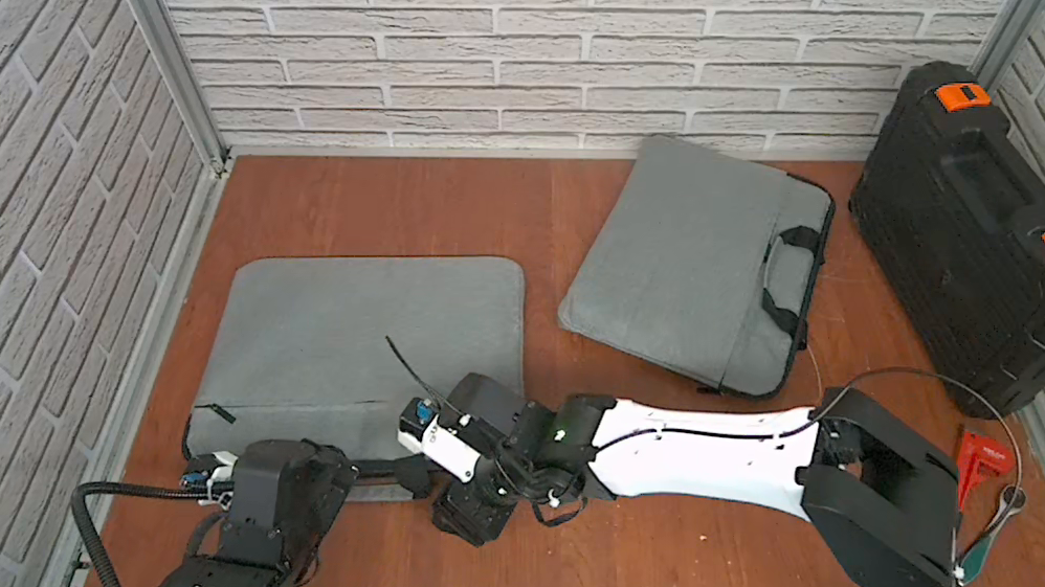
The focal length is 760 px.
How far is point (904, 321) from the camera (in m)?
1.04
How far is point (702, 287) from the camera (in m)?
1.03
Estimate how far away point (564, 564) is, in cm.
84.0
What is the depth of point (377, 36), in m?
1.10
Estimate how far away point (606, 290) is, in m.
1.03
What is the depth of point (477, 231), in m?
1.13
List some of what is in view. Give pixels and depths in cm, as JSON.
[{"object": "black tool case orange latches", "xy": [996, 278], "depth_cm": 84.2}]
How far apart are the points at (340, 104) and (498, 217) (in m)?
0.32
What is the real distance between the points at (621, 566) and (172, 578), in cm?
46.9
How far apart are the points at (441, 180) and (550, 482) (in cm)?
67.6
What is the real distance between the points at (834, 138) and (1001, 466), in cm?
56.4
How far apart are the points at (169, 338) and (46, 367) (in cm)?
18.7
